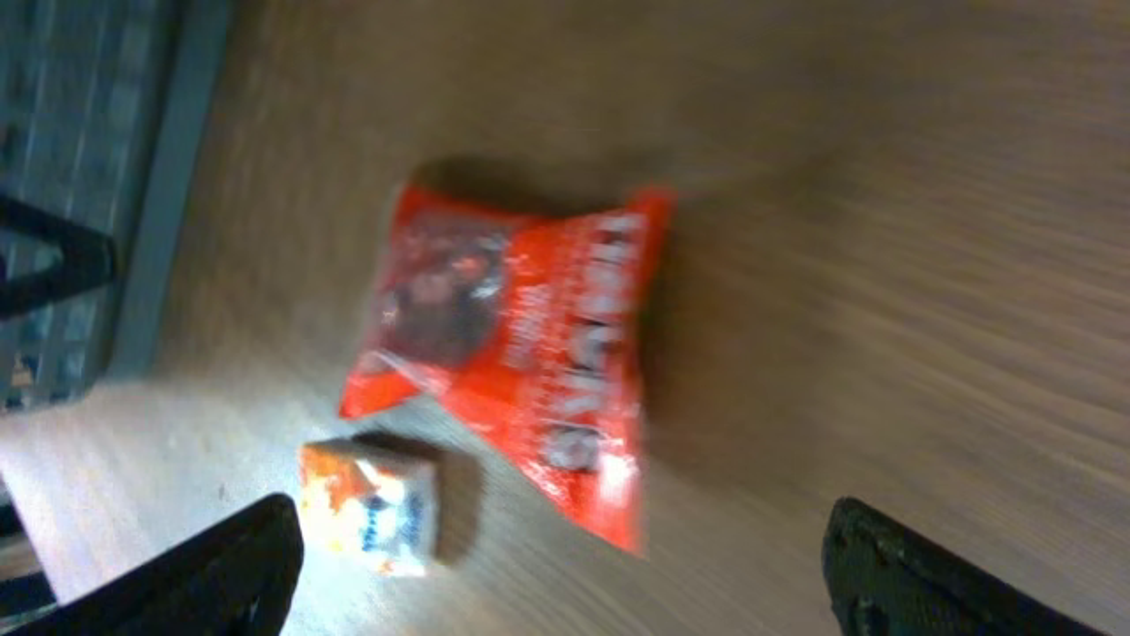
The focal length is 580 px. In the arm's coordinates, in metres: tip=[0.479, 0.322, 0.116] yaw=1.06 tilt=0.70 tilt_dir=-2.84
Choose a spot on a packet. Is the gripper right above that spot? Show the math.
Packet: pixel (507, 294)
Where the gripper would land: (743, 428)
Error right in the image ≈ -0.073 m
Error up in the image ≈ 0.046 m
Image right, in the arm's axes = (cos(yaw), sin(yaw)) = (cos(1.06), sin(1.06)) = (0.489, 0.872)
Image up, in the arm's axes = (-sin(yaw), cos(yaw)) = (-0.872, 0.489)
Move = error right * image right + error up * image up = -0.073 * (0.489, 0.872) + 0.046 * (-0.872, 0.489) = (-0.076, -0.041) m
New position = tip + move = (0.479, 0.322) + (-0.076, -0.041) = (0.403, 0.281) m
Distance to move = sqrt((-0.076)^2 + (-0.041)^2) = 0.086 m
Lined up (within 0.02 m)? 0.086 >= 0.02, so no
